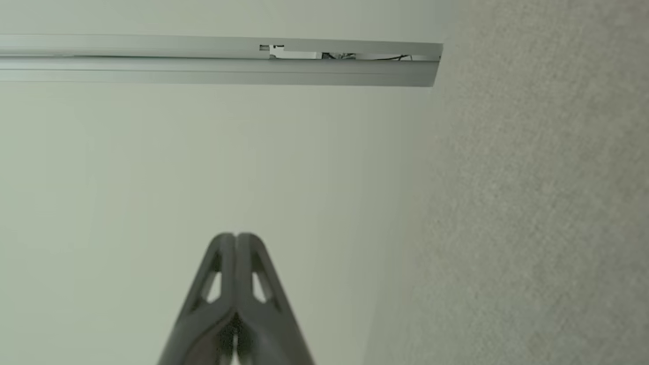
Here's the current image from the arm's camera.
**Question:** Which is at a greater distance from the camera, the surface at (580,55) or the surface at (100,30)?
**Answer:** the surface at (100,30)

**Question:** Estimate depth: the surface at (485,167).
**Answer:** around 10.8 inches

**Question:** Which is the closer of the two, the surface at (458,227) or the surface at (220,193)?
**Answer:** the surface at (458,227)

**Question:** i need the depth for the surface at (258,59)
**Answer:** around 25.6 inches

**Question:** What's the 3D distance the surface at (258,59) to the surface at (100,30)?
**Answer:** around 9.1 inches

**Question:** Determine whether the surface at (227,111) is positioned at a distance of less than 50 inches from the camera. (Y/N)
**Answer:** Y

